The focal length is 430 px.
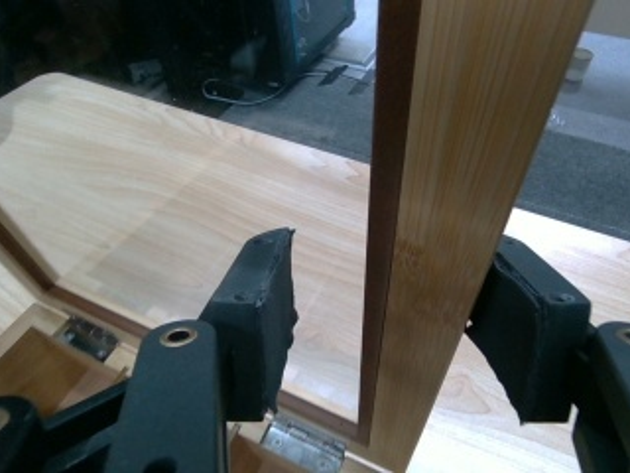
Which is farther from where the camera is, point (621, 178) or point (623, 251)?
point (621, 178)

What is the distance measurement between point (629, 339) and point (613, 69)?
209.9 centimetres

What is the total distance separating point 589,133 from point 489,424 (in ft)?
4.973

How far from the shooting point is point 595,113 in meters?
1.487

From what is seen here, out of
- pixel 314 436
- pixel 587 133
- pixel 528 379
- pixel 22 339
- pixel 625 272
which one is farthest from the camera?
pixel 587 133

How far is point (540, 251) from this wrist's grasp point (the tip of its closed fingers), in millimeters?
287

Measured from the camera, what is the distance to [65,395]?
0.294 m

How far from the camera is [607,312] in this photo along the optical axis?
302 mm

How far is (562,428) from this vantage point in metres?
0.256

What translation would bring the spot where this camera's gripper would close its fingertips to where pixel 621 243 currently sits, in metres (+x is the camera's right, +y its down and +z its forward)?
(0.241, -0.001, 0.229)

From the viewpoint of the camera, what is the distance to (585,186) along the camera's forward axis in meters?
1.265

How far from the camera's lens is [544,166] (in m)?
1.331

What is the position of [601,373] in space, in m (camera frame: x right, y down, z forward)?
(0.043, 0.021, 0.061)

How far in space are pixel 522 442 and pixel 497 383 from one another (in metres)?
0.038

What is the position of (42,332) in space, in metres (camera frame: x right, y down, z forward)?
(-0.153, 0.054, 0.251)

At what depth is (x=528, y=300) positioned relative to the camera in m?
0.071

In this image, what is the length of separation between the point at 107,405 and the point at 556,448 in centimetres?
27.6

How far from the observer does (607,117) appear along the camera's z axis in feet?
4.813

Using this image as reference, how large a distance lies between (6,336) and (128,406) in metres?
0.245

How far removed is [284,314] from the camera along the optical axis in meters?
0.086

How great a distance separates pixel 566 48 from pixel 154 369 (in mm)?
67

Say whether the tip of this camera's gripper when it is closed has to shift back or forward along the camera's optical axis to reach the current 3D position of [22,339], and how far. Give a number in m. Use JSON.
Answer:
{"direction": "forward", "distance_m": 0.139}

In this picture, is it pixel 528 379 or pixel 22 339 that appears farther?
pixel 22 339

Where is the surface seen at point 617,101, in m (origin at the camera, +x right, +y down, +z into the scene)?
(1.140, -0.509, 1.524)

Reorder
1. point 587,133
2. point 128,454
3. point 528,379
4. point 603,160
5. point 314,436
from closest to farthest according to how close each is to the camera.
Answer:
point 128,454 → point 528,379 → point 314,436 → point 603,160 → point 587,133

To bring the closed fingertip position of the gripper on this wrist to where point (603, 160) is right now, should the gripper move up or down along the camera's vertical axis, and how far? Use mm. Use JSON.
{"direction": "up", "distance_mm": 255}
